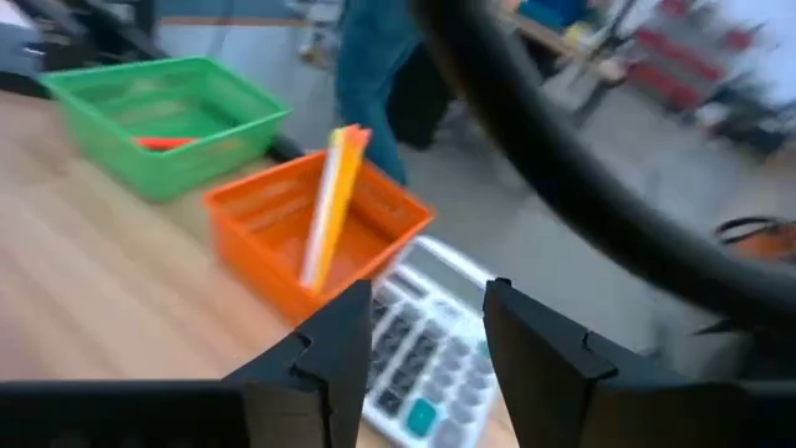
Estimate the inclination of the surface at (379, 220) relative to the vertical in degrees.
7
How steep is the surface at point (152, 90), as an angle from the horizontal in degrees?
82
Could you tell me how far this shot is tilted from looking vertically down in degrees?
56
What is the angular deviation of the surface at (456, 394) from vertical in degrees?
80
